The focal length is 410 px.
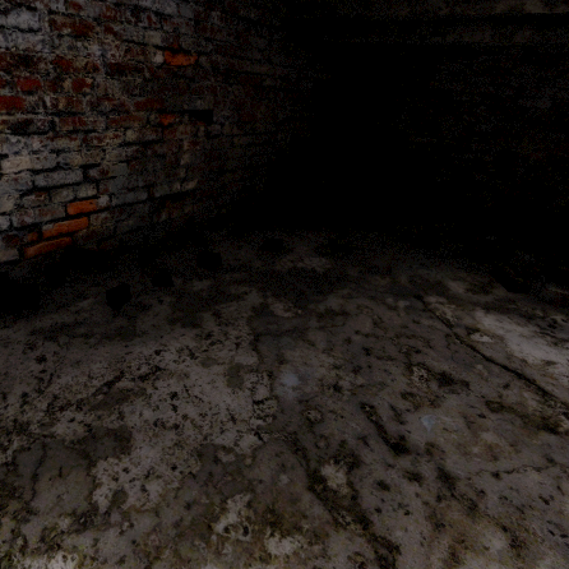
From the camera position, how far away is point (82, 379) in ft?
5.18

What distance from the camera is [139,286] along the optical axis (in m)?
2.32

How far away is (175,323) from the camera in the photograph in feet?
6.63

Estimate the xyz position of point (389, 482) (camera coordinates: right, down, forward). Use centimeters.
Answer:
(33, 64, 135)

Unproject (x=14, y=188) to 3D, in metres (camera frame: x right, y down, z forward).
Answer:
(-1.42, -0.50, 2.02)

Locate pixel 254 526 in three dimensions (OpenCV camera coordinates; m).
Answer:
(-0.09, 0.68, 1.15)

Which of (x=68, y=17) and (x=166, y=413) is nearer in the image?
(x=166, y=413)

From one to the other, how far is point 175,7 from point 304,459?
2.71m

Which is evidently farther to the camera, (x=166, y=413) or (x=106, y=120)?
(x=106, y=120)

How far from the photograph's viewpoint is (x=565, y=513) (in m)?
1.34

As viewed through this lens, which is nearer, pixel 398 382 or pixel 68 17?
pixel 398 382

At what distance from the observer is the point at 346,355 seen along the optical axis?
6.40 ft

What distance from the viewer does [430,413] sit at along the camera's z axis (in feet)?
5.45

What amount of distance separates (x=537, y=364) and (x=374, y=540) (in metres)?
1.36

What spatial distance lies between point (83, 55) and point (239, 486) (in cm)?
226

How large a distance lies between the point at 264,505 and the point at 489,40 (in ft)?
10.6

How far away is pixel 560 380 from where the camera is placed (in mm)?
1975

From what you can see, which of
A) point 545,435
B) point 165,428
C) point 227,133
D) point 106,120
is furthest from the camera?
point 227,133

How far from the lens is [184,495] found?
3.94 ft

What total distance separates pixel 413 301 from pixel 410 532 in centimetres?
152

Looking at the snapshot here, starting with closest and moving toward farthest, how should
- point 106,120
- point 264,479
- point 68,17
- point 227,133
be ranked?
point 264,479 → point 68,17 → point 106,120 → point 227,133

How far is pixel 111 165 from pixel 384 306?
1.88 m

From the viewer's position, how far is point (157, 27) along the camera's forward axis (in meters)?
2.45
